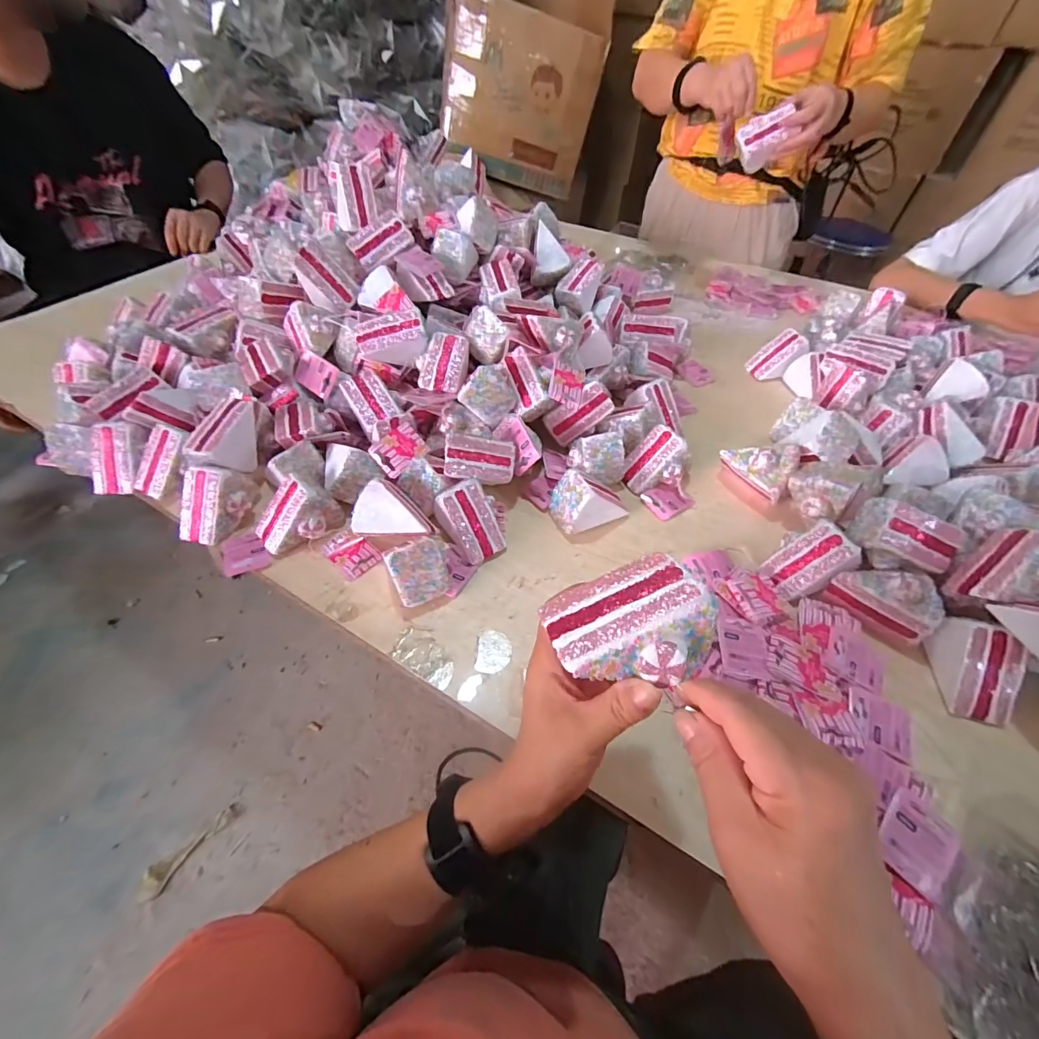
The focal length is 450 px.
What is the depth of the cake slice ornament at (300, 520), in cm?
51.3
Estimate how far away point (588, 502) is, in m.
0.51
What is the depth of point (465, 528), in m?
0.48
